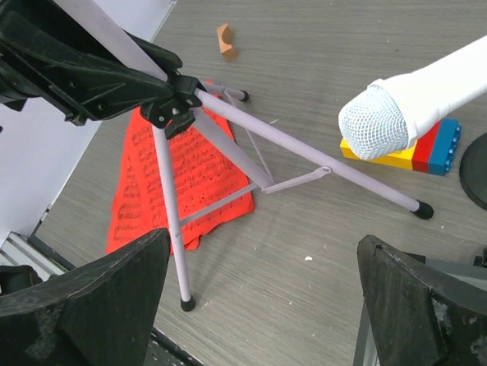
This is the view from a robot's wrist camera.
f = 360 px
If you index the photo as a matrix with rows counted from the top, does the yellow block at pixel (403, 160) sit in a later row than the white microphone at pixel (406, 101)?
yes
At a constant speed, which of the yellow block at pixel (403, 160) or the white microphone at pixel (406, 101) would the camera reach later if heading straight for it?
the yellow block
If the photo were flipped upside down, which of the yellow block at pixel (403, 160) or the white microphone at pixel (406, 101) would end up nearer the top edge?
the yellow block
